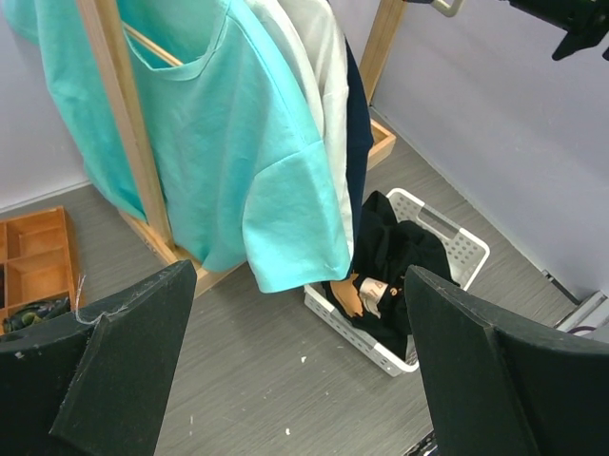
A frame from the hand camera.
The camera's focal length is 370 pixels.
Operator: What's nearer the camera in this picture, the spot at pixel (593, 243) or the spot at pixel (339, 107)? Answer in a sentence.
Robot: Looking at the spot at pixel (593, 243) and the spot at pixel (339, 107), the camera sits closer to the spot at pixel (339, 107).
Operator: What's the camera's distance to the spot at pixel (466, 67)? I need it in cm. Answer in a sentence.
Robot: The distance between the camera and the spot at pixel (466, 67) comes out to 79.2 centimeters.
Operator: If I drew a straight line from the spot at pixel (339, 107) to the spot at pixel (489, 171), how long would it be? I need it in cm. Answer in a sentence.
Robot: Between the spot at pixel (339, 107) and the spot at pixel (489, 171), the distance is 64.4 centimeters.
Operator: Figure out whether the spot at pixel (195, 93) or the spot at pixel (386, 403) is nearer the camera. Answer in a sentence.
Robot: The nearer to the camera, of the spot at pixel (386, 403) and the spot at pixel (195, 93), is the spot at pixel (195, 93).
